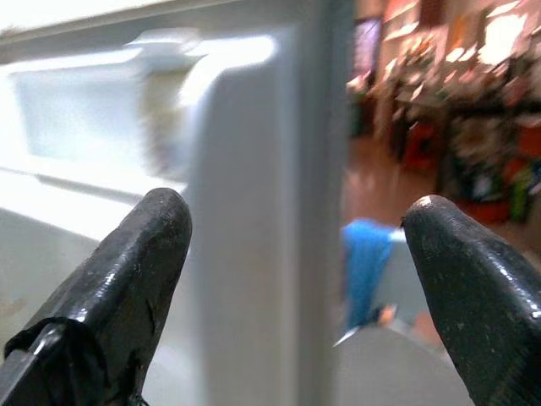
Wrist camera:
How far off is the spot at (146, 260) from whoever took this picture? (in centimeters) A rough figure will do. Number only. 7
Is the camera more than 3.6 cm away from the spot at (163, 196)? Yes
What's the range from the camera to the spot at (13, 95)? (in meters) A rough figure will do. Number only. 0.37
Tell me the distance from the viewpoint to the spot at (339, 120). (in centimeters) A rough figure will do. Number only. 21
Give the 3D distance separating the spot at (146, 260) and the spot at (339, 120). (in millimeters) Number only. 168
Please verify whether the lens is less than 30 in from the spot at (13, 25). Yes
